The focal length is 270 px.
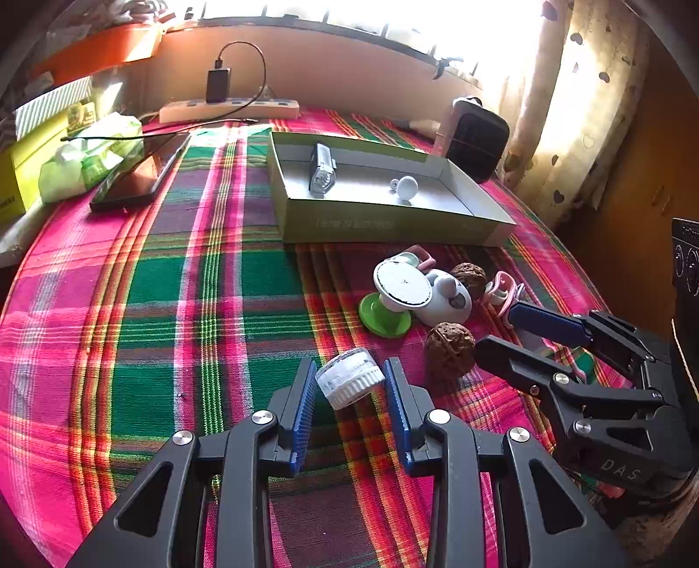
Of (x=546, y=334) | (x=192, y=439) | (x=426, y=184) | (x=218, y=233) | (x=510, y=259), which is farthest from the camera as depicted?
(x=426, y=184)

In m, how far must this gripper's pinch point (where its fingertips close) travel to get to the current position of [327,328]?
0.027

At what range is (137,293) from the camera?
0.410 ft

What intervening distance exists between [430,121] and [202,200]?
0.557 metres

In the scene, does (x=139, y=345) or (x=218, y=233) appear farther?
(x=218, y=233)

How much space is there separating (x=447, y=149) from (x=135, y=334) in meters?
0.430

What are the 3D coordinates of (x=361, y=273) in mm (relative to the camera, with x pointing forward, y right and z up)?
(181, 8, 16)

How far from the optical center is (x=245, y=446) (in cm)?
6.3

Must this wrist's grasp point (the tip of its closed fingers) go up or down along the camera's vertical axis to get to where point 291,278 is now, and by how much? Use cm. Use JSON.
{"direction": "up", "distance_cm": 4.6}

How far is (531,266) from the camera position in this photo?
272 mm

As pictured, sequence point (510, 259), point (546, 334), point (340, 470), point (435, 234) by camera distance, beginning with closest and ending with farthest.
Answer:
point (340, 470), point (546, 334), point (435, 234), point (510, 259)

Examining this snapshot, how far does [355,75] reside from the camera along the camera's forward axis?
465 millimetres

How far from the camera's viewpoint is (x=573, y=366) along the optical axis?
0.183 meters

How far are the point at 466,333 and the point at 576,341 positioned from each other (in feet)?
0.255

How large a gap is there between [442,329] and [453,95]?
717 millimetres

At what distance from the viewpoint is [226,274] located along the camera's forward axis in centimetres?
15.2

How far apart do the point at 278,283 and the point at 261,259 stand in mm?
23

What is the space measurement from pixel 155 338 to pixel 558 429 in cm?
18.8

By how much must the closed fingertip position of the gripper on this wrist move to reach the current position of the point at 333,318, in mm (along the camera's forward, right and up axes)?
(22, -9, 23)

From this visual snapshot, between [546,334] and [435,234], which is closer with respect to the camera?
[546,334]

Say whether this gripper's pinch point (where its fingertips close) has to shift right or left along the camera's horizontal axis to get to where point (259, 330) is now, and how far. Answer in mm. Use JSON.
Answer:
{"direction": "left", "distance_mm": 47}

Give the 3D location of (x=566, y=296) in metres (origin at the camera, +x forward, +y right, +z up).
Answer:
(0.258, 0.273, 0.000)

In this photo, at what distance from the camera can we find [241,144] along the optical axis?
0.273 metres

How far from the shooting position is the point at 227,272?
0.502 ft

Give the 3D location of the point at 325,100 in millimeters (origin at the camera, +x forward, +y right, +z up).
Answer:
(500, -54, 454)

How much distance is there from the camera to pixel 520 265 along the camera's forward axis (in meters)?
0.262

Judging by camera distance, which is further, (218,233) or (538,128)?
(538,128)
